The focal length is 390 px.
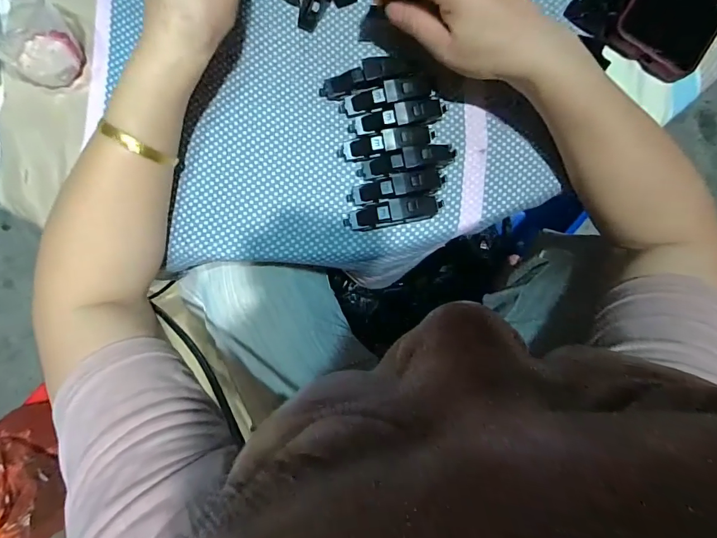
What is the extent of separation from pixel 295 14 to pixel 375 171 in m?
0.155

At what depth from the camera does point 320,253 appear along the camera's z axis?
0.329 m

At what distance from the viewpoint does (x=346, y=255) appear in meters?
0.330

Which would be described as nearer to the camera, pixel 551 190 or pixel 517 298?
pixel 551 190

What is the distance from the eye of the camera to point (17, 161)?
12.60 inches

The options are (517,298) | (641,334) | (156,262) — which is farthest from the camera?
(517,298)

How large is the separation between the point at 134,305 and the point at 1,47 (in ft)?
0.793

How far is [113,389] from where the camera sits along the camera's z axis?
9.79 inches

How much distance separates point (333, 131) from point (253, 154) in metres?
0.071

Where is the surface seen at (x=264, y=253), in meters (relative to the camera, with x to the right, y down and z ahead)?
(-0.080, -0.013, 0.327)

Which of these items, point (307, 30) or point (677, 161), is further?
point (307, 30)

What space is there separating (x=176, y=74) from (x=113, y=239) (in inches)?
4.93

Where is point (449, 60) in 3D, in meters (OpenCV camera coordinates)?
(0.064, -0.147, 0.272)

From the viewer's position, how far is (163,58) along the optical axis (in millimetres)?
250

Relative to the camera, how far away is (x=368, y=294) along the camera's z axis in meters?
1.028

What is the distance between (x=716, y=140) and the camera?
3.864 feet

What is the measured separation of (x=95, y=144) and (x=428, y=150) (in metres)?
0.242

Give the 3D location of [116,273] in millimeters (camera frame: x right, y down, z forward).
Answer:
(-181, 4, 289)

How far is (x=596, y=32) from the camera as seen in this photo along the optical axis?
0.334 metres

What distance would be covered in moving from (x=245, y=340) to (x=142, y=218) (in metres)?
0.157

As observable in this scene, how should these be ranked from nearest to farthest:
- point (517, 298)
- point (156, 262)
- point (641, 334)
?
point (641, 334), point (156, 262), point (517, 298)

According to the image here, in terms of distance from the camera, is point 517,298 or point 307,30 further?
point 517,298

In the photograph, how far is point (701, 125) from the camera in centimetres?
120.5
